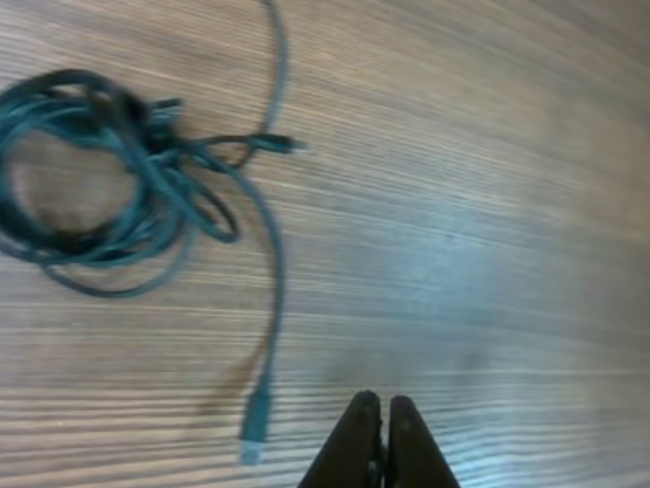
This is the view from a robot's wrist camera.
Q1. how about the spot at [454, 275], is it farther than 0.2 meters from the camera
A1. yep

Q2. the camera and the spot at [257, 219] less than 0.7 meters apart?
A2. yep

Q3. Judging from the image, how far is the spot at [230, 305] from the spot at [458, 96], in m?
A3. 0.198 meters

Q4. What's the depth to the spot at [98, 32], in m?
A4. 0.265 meters

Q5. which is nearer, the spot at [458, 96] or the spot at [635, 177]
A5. the spot at [458, 96]

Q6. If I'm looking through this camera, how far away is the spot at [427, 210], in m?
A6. 0.354 meters

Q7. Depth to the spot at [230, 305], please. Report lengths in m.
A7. 0.312 meters

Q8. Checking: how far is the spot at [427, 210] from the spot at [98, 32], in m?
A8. 0.212 meters

